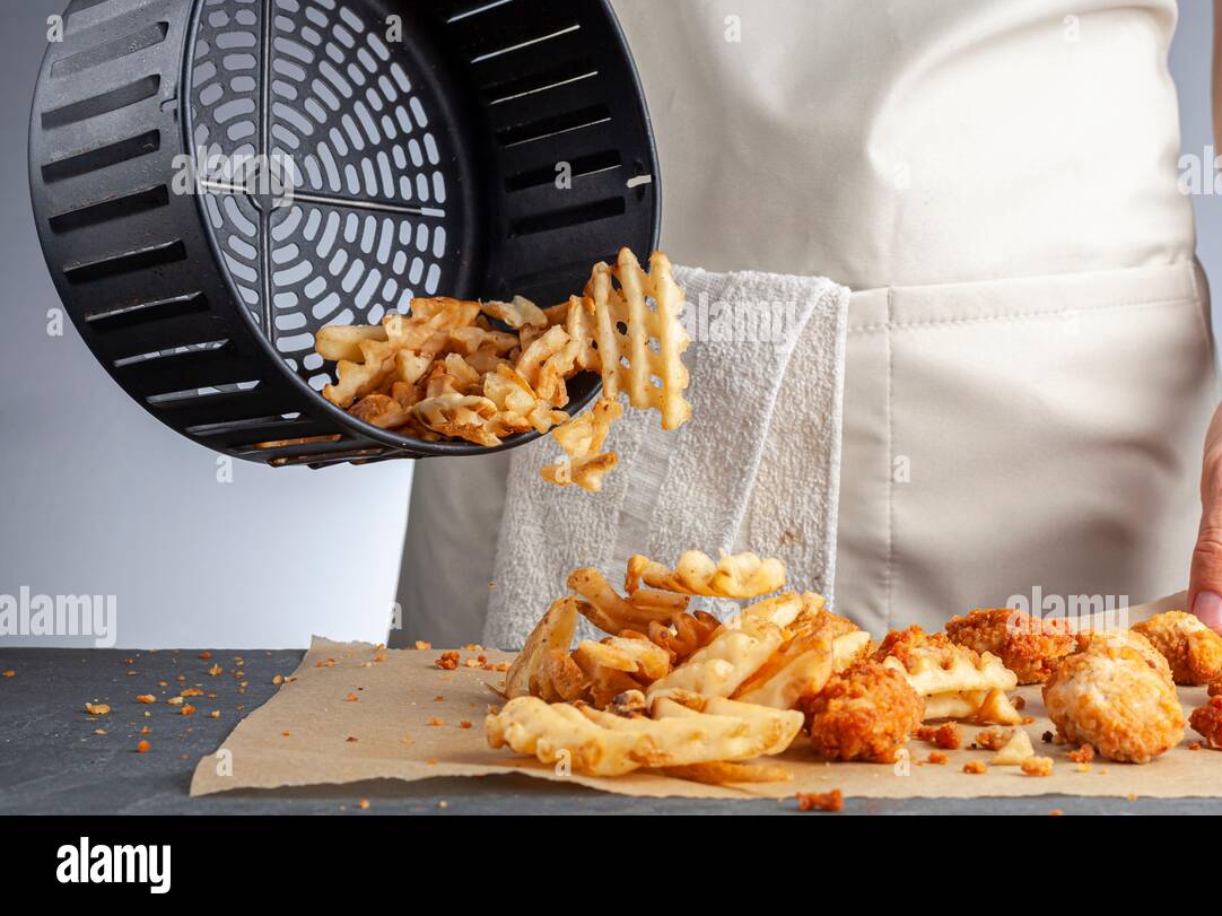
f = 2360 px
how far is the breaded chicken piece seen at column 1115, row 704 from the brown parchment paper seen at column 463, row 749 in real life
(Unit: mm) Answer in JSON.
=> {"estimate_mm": 224}
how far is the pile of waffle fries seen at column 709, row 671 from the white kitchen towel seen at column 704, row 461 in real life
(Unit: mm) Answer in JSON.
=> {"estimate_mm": 266}
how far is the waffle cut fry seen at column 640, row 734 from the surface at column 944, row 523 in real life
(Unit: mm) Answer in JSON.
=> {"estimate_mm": 344}
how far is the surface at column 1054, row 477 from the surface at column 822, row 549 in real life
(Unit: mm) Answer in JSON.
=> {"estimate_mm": 118}
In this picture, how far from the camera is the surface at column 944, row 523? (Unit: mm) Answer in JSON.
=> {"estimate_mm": 1076}
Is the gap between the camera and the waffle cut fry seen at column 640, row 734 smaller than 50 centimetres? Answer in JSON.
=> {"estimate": false}
